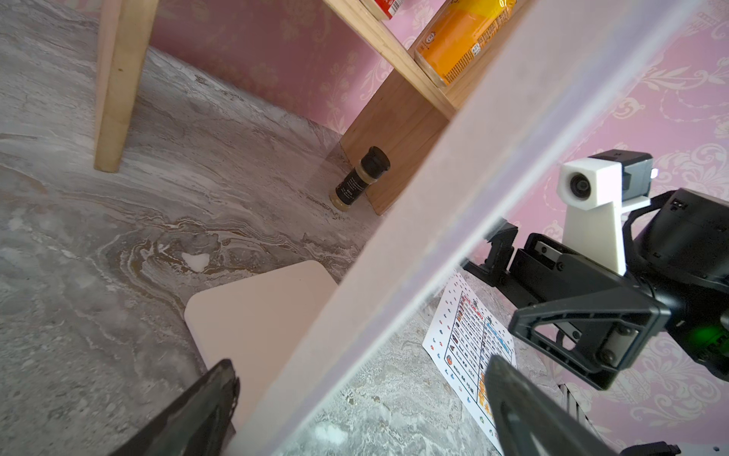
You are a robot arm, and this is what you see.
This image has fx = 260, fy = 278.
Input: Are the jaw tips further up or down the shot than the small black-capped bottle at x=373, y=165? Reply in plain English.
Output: In the shot, the jaw tips appear further down.
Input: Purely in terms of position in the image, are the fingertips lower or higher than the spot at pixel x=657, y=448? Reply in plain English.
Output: In the image, the fingertips appear higher than the spot at pixel x=657, y=448.
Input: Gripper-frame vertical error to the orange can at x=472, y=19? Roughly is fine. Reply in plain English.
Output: The TCP, moving up or down in the gripper frame to center on the orange can at x=472, y=19, needs to go 15 cm up.
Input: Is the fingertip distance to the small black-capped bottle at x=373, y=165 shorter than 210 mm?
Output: no
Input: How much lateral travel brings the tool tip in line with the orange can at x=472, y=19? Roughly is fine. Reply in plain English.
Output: Laterally, the orange can at x=472, y=19 lies away from the gripper tips by 13 cm to the right.
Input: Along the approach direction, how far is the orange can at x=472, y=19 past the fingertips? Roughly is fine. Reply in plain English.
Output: The along-axis distance from the fingertips to the orange can at x=472, y=19 works out to 30 cm.
